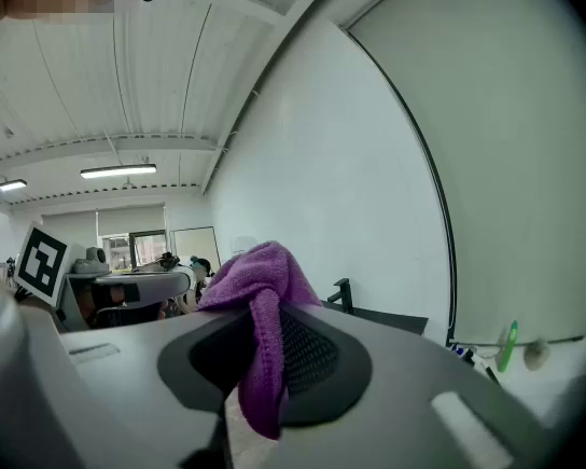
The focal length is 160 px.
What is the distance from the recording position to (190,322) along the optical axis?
0.232ft

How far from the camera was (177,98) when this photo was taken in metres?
1.24

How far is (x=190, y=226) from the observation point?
3.78 meters

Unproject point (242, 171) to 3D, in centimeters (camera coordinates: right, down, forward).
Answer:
(-64.0, -80.8, 194.3)

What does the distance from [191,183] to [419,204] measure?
4730 mm

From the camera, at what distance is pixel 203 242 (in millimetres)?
3793

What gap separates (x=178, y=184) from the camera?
3.60 m

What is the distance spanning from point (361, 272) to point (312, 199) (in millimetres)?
541

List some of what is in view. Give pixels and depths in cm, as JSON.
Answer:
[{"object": "cloth", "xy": [256, 317], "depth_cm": 8.6}, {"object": "faucet", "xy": [340, 295], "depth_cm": 86.4}]

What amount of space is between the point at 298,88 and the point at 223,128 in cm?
132.2

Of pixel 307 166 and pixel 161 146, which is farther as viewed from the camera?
pixel 161 146

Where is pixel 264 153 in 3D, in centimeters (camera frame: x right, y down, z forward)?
(-27.2, -79.7, 147.3)

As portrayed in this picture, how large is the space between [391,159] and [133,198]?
5252 millimetres

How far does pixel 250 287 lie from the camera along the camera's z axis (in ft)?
0.32

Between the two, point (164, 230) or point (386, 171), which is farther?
point (164, 230)

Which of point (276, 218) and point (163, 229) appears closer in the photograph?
point (276, 218)

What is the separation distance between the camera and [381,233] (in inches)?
29.57

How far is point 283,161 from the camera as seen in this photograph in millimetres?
1256
